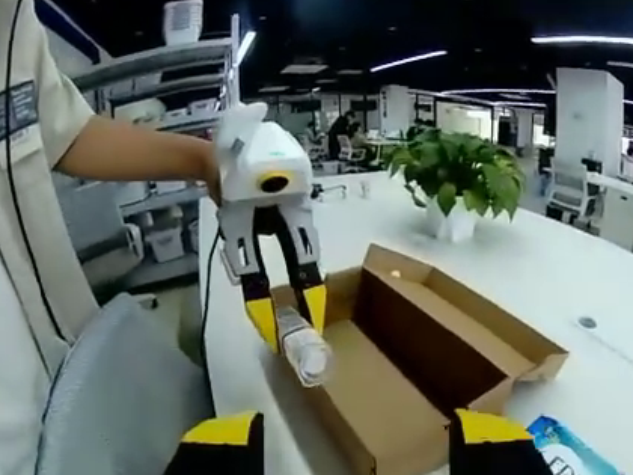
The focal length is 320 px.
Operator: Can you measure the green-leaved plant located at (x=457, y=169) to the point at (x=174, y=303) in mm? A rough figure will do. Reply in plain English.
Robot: Between the green-leaved plant located at (x=457, y=169) and the point at (x=174, y=303), the distance is 2192 millimetres.
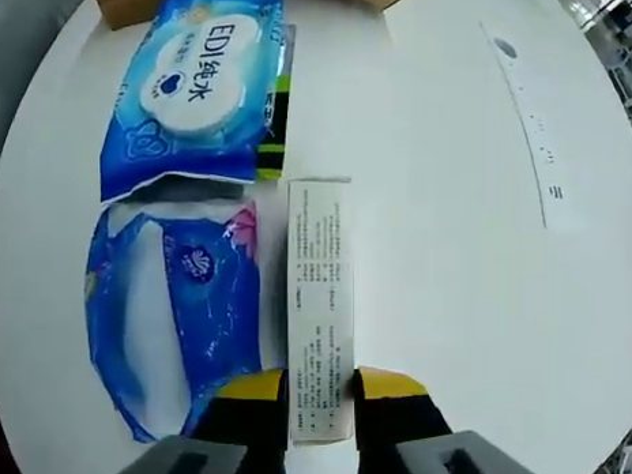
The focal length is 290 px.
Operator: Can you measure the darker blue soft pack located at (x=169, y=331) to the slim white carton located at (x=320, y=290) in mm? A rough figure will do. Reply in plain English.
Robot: Between the darker blue soft pack located at (x=169, y=331) and the slim white carton located at (x=320, y=290), the distance is 68 millimetres.
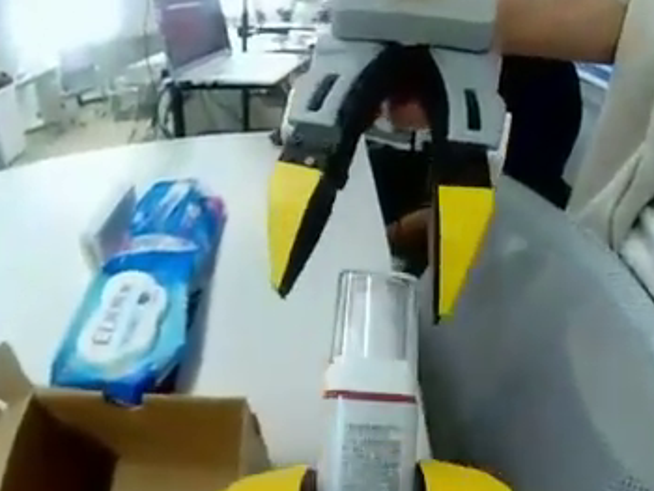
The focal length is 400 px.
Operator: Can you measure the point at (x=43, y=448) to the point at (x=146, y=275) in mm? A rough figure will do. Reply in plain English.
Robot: Between the point at (x=43, y=448) and the point at (x=146, y=275), the distance is 204 millimetres.
